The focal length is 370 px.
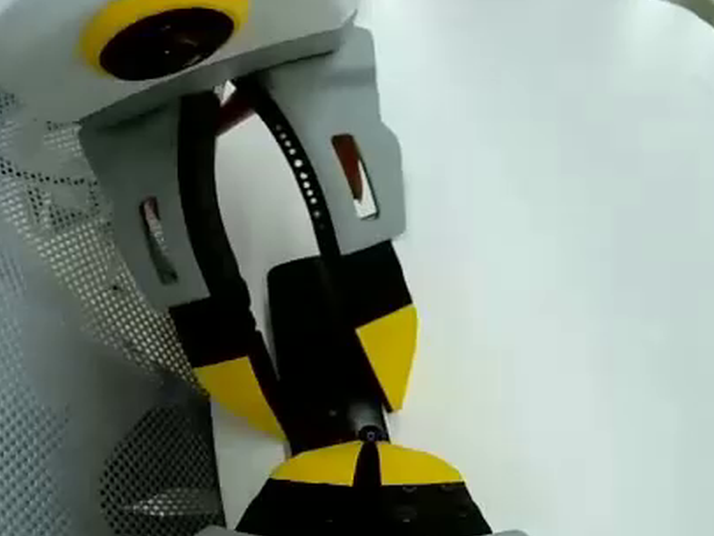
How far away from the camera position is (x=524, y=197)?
0.198 meters

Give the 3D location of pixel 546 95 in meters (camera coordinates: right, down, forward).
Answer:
(0.155, -0.141, 0.253)

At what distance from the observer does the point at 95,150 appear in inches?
3.43

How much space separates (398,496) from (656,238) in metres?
0.213

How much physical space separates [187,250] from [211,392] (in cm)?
5.3

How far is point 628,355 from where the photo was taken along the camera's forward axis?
142mm

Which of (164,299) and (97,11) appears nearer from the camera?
(97,11)

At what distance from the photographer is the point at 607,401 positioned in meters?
0.133

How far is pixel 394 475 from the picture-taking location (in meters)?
0.083

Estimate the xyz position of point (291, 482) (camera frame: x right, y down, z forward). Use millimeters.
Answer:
(-16, 52, 78)

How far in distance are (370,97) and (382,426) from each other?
11.6cm

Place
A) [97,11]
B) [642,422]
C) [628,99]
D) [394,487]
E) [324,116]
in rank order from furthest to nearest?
[628,99], [642,422], [324,116], [394,487], [97,11]

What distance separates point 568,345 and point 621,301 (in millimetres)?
44

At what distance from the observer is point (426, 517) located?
0.064 m

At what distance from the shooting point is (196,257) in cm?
10.6

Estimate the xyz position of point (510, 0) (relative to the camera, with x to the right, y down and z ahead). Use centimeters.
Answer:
(21.5, -37.7, 39.1)

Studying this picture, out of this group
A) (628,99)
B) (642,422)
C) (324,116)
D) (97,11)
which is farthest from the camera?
(628,99)

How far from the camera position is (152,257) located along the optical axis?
0.104m

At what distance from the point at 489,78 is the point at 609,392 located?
256 millimetres

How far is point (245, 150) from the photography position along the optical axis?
0.796 ft

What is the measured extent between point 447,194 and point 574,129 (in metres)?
0.129

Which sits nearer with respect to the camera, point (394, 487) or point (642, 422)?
point (394, 487)

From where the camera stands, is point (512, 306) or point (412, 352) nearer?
point (412, 352)
